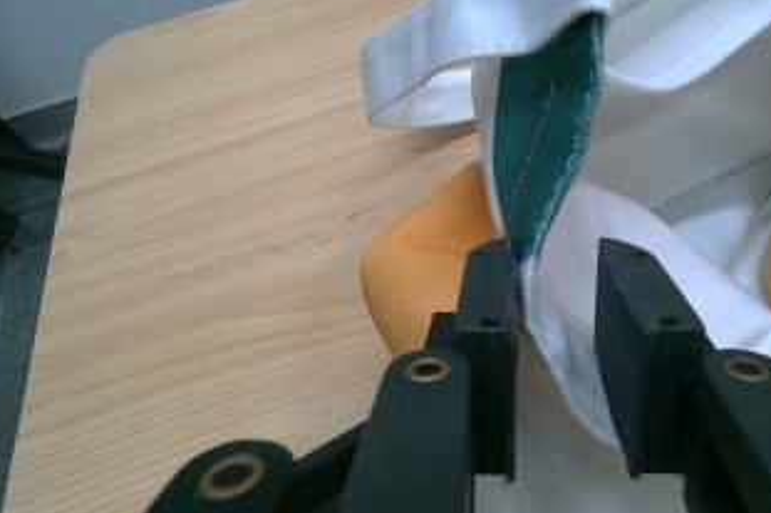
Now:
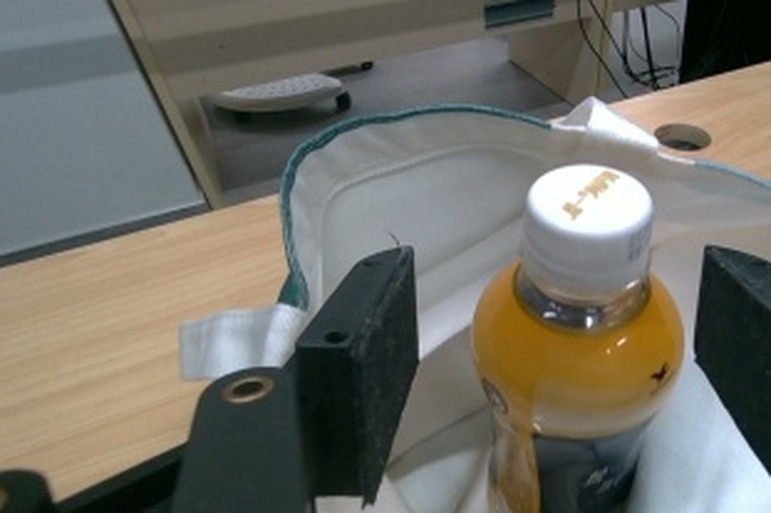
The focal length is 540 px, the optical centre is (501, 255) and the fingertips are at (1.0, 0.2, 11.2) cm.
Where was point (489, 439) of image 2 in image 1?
[763, 196]
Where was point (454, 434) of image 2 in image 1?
[714, 194]
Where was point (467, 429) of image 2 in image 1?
[730, 188]
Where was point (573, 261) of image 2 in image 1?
out of view
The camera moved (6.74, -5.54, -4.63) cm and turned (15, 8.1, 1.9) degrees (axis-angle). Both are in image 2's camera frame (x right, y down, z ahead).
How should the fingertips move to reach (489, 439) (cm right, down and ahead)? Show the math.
Same point in image 1: (763, 196)
Lens distortion: small
Corrected for the turn = (763, 196) rotated by (-15, -8.1, -1.9) degrees = (675, 331)
Parallax in x = 675 - 489 = 186 px
Pixels from centre = 675 - 501 = 174 px
Depth = (focal length * move right - pixels from centre * move ahead) / parallax = (540 * 6.74 - 174 * (-4.63)) / 186 = (3639.6 - (-805.62)) / 186 = 4445.22 / 186 = 23.9 cm
Right of the camera = (x - centre x) * depth / focal length = (489 - 501) * 23.9 / 540 = -0.5 cm
Down from the camera = (y - centre y) * depth / focal length = (439 - 255) * 23.9 / 540 = 8.1 cm
Offset = (right, down, depth) - fingertips = (-0.5, 8.1, 23.9) - (1.0, 0.2, 11.2) = (-1.5, 7.9, 12.7) cm
Is that point where the fingertips would close? no
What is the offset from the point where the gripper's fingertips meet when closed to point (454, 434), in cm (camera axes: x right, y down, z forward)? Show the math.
Same point in image 1: (714, 194)
Lens distortion: small
Corrected for the turn = (714, 194) rotated by (-15, -8.1, -1.9) degrees = (630, 330)
Parallax in x = 630 - 454 = 176 px
Pixels from centre = 630 - 501 = 129 px
Depth = (focal length * move right - pixels from centre * move ahead) / parallax = (540 * 6.74 - 129 * (-4.63)) / 176 = (3639.6 - (-597.27)) / 176 = 4236.87 / 176 = 24.1 cm
Right of the camera = (x - centre x) * depth / focal length = (454 - 501) * 24.1 / 540 = -2.1 cm
Down from the camera = (y - centre y) * depth / focal length = (434 - 255) * 24.1 / 540 = 8.0 cm
Offset = (right, down, depth) - fingertips = (-2.1, 8.0, 24.1) - (1.0, 0.2, 11.2) = (-3.1, 7.8, 12.9) cm
Is that point where the fingertips would close? no
